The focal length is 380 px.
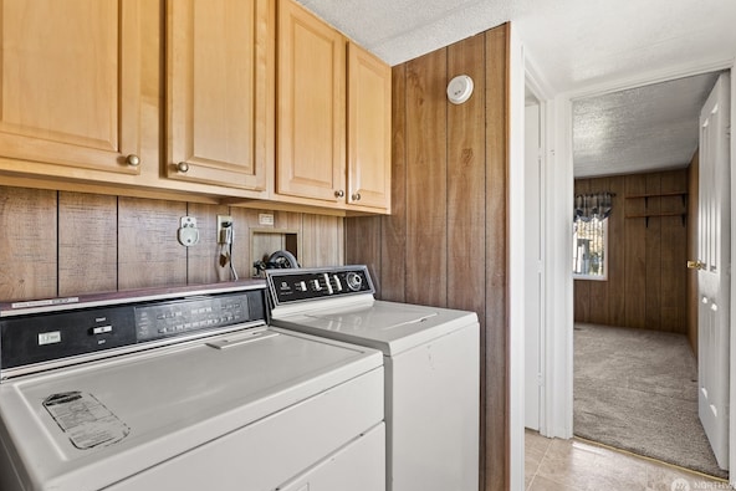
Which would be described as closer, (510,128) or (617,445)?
(510,128)

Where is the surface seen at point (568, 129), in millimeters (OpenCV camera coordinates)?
(1332, -767, 2536)

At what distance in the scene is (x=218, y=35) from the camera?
1.20 meters

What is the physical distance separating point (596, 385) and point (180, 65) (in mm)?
3790

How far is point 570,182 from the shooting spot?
255 cm

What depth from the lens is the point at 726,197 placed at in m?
2.02

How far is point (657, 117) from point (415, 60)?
8.26 feet

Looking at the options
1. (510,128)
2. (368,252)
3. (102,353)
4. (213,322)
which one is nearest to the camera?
(102,353)

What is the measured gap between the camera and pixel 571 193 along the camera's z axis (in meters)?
2.54

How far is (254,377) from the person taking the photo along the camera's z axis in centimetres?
92

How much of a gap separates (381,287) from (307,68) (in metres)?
1.11

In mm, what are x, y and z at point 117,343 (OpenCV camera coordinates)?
(-706, 277, 1070)

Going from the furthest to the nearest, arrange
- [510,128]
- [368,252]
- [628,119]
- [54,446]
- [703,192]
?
[628,119]
[703,192]
[368,252]
[510,128]
[54,446]

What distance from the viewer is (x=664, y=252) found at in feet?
18.0

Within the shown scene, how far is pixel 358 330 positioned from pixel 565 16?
5.11ft

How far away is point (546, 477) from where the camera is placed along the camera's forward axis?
80.7 inches

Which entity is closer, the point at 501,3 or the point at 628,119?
the point at 501,3

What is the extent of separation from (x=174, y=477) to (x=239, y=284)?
81 centimetres

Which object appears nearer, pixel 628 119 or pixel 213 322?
pixel 213 322

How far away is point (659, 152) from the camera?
14.3 ft

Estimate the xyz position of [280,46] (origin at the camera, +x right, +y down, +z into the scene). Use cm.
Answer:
(-33, -74, 141)

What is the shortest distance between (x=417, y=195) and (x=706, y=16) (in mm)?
1427

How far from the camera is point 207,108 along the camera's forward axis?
117cm
